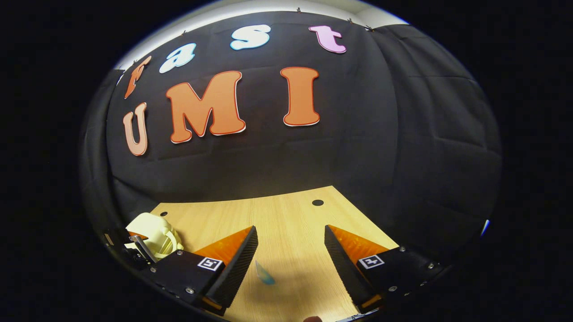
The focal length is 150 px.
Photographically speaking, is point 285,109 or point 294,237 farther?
point 285,109

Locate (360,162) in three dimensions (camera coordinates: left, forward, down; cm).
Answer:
(-39.8, 71.0, -1.7)

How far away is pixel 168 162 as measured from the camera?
521 mm

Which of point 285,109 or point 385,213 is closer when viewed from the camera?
point 285,109

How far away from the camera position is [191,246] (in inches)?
14.01

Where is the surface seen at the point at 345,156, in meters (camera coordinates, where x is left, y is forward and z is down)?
(-0.296, 0.680, -0.052)

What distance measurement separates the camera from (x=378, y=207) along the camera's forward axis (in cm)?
69.9

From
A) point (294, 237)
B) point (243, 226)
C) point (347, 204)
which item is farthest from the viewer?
point (347, 204)

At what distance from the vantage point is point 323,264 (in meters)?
0.30

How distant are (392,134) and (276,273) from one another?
80.5 cm

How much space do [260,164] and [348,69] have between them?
66.1cm

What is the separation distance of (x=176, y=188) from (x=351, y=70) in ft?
3.64

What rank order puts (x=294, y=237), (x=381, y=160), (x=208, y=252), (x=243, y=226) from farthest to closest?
1. (x=381, y=160)
2. (x=243, y=226)
3. (x=294, y=237)
4. (x=208, y=252)

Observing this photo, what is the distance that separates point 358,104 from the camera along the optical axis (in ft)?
1.87

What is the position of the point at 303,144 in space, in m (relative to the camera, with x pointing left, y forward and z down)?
(-0.073, 0.615, -0.104)

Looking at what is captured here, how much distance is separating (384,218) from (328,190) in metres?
0.44

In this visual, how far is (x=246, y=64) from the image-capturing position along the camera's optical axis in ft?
1.37

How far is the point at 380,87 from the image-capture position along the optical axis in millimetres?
492

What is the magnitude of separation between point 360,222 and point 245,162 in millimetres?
544

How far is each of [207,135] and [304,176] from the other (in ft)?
1.60

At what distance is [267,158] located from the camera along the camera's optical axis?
61.4cm

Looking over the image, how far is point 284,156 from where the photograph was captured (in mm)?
623

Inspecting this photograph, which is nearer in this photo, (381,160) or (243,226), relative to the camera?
(243,226)
